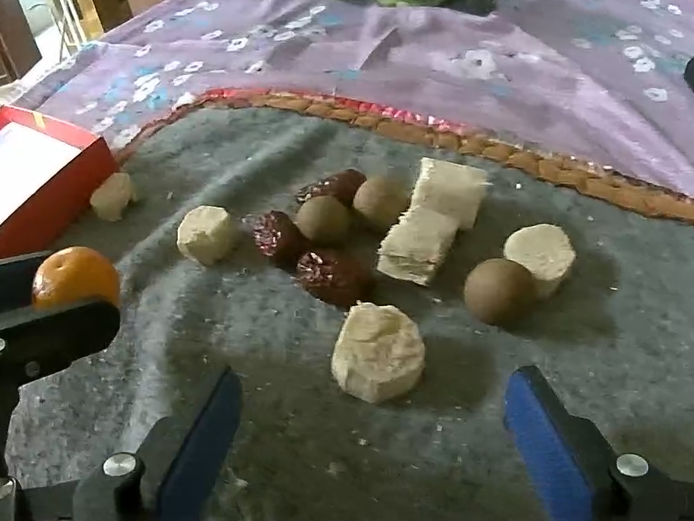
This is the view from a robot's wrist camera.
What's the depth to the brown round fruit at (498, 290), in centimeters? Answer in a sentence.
Seen from the camera, the brown round fruit at (498, 290) lies at a depth of 15 centimeters.
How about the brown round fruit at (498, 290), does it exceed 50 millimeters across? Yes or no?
no
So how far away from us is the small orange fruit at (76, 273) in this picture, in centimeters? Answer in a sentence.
The small orange fruit at (76, 273) appears at a camera distance of 13 centimeters.
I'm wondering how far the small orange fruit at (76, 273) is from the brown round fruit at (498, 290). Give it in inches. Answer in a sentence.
distance from the brown round fruit at (498, 290) to the small orange fruit at (76, 273) is roughly 6 inches
